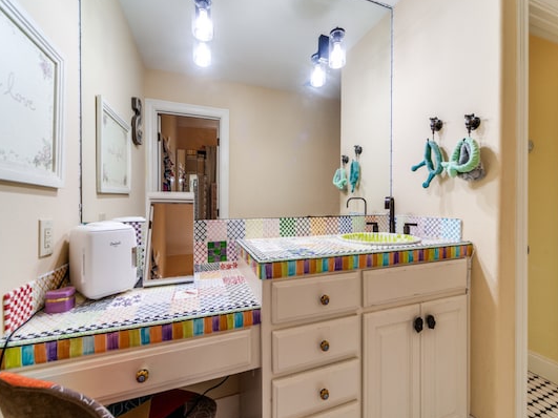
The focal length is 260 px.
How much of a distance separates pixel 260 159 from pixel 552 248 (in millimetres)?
1955

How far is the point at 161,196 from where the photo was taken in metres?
1.16

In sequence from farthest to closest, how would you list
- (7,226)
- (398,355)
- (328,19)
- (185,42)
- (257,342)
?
(328,19) → (185,42) → (398,355) → (257,342) → (7,226)

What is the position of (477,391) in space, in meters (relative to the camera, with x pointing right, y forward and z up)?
(0.95, 1.25, -0.87)

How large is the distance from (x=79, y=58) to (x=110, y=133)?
0.30 meters

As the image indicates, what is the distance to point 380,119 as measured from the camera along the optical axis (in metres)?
1.72

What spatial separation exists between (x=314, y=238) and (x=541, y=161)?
1.64 metres

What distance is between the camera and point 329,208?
1.61 meters

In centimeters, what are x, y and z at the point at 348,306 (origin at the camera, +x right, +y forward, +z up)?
(27, 101, -37)

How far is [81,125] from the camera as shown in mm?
1004

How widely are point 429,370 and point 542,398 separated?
109 centimetres

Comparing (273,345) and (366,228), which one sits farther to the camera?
(366,228)

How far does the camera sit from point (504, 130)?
3.73 ft

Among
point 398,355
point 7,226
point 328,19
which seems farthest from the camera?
point 328,19

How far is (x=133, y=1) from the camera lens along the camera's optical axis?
4.04ft

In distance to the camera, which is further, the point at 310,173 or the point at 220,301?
the point at 310,173

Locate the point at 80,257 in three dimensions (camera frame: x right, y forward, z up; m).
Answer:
(-0.67, 0.88, -0.16)

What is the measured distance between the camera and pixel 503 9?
1114 mm

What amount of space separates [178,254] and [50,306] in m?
0.45

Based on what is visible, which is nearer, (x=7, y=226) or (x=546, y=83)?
(x=7, y=226)

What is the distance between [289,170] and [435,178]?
82 centimetres

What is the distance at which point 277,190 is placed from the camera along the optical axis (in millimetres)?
1481

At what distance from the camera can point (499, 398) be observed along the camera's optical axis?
1.18 metres
